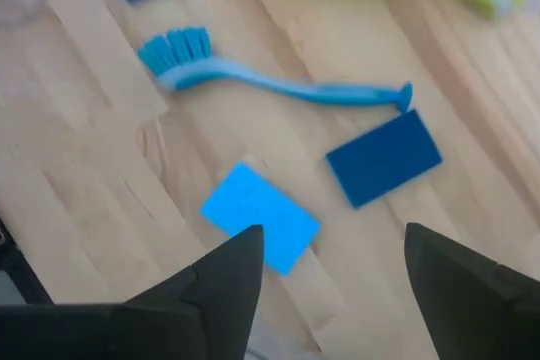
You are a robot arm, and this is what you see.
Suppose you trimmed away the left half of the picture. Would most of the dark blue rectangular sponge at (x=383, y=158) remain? yes
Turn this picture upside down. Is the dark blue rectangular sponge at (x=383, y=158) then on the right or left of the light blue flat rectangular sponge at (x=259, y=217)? left
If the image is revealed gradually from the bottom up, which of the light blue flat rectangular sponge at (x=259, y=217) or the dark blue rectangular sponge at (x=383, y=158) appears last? the dark blue rectangular sponge
